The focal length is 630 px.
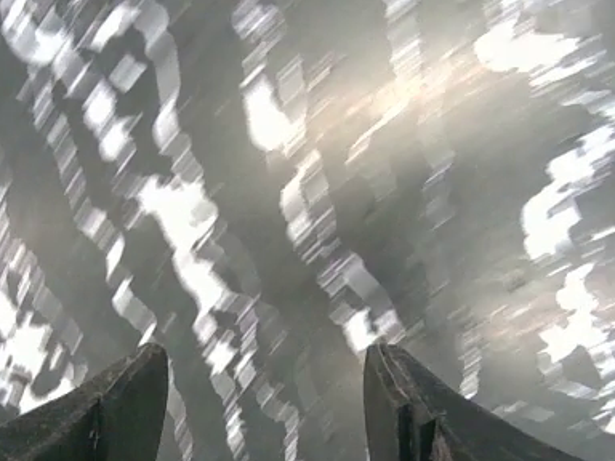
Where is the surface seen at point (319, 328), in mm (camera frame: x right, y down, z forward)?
(5, 44, 279)

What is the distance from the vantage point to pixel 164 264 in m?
0.285

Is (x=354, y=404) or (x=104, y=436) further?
(x=354, y=404)

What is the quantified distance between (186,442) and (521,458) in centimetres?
24.6

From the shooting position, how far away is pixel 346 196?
27.1 centimetres

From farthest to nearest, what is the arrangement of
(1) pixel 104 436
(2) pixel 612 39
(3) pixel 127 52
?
(3) pixel 127 52 > (2) pixel 612 39 > (1) pixel 104 436

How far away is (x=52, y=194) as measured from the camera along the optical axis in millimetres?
289

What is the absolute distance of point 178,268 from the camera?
285mm

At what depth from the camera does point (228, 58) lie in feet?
0.890

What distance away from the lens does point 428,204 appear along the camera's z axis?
0.873 feet

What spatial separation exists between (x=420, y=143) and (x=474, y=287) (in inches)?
2.55

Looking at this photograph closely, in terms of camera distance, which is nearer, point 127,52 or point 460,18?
point 460,18

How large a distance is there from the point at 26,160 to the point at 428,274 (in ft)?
0.617

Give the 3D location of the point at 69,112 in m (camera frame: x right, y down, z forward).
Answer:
(-0.106, -0.052, 0.284)

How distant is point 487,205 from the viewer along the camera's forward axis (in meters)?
0.263

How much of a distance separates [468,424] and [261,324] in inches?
7.77

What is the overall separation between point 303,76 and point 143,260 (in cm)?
10.8

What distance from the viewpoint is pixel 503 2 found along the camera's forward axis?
25.4 centimetres

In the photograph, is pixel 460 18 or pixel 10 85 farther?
pixel 10 85

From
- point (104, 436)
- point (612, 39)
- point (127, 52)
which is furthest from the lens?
point (127, 52)

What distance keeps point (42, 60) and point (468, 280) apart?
210 millimetres

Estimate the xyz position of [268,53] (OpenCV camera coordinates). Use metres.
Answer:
(-0.016, -0.073, 0.269)

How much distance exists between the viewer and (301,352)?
0.922 ft
